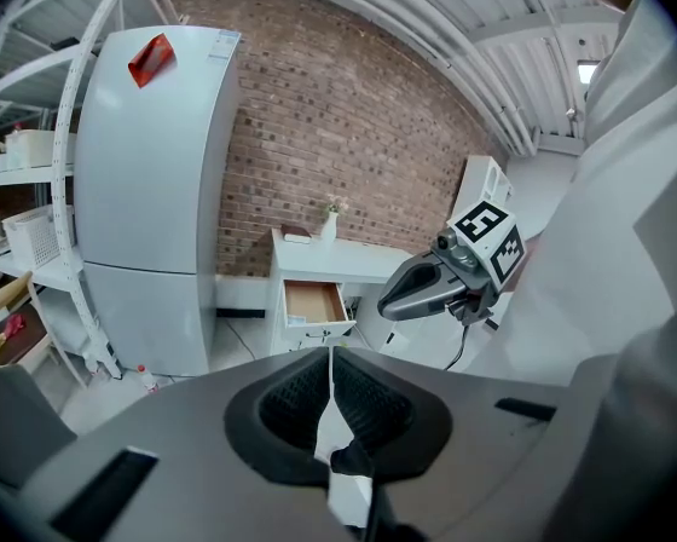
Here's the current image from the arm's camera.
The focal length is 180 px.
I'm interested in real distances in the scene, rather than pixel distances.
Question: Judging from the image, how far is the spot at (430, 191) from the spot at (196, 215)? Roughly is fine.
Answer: 212cm

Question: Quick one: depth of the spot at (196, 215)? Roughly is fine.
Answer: 55cm

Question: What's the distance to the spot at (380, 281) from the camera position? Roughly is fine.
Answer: 109cm

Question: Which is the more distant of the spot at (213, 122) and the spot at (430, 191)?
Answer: The spot at (430, 191)

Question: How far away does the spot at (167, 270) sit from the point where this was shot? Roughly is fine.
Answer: 58cm

